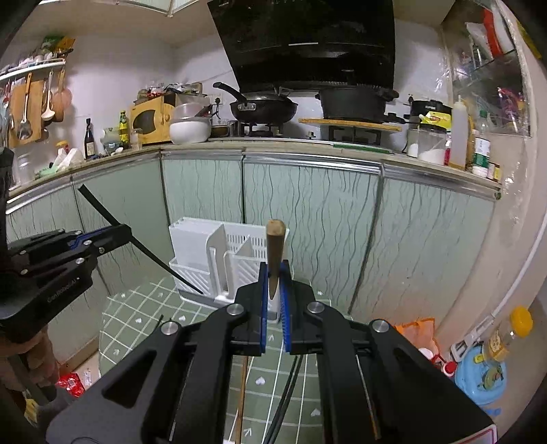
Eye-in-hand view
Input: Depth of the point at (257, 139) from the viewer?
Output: about 0.736 m
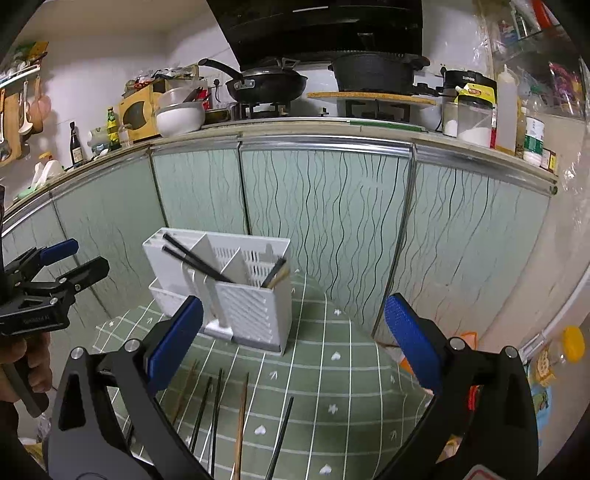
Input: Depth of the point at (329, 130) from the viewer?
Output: about 0.477 m
